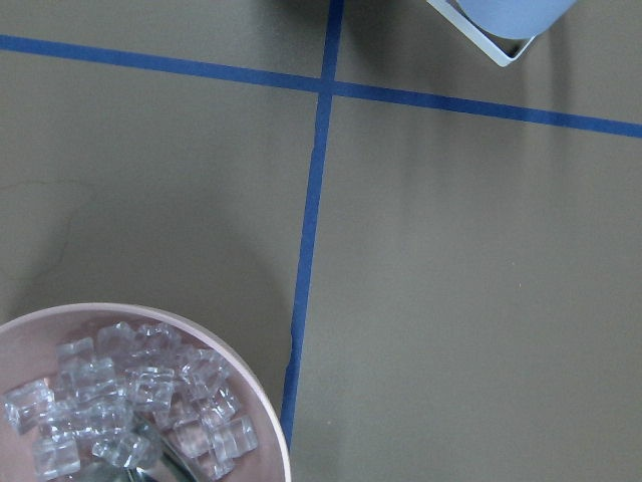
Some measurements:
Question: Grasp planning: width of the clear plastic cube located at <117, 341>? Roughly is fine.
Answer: 0.02 meters.

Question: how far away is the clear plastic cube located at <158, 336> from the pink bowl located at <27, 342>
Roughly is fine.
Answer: 0.07 meters.

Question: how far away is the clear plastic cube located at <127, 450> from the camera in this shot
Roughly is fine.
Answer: 0.29 meters.

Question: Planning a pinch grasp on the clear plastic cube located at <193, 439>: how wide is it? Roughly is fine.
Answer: 0.02 meters.

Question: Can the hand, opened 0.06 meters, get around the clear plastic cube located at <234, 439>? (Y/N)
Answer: Y.

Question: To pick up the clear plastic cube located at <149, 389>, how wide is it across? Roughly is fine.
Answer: 0.03 meters.

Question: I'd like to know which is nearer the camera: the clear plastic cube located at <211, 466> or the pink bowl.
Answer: The pink bowl.

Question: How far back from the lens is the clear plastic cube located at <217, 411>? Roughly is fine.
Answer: 0.31 meters.

